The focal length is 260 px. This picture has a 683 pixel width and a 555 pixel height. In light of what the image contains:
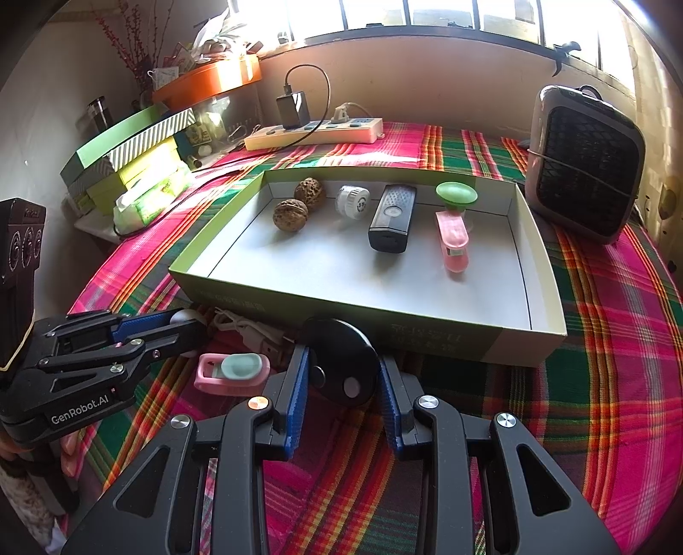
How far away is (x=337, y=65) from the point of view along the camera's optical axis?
42.3cm

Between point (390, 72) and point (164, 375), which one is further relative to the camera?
point (390, 72)

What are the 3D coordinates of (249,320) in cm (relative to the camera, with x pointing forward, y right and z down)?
(14.4, -5.2, 2.0)

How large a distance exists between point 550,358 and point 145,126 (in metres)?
0.704

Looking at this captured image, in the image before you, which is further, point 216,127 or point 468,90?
point 216,127

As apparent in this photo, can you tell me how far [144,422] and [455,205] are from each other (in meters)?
0.260

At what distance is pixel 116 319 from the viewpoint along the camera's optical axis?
128mm

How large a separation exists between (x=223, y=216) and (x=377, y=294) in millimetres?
142

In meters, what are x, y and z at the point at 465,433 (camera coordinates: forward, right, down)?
(0.065, 0.039, 0.045)

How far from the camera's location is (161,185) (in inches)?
12.29

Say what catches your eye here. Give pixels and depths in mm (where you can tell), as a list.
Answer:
- black round disc (342,367): 111 mm
- pink-and-teal clip (233,372): 116 mm
- shallow green box (427,329): 111 mm
- small black heater (585,162)

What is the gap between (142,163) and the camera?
0.337 m

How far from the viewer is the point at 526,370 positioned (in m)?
0.111

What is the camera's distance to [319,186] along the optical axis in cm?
22.1

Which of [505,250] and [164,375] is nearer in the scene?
[164,375]

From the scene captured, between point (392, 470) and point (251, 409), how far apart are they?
0.232ft

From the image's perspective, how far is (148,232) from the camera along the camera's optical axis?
0.290 meters

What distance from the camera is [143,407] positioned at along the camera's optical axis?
0.414ft
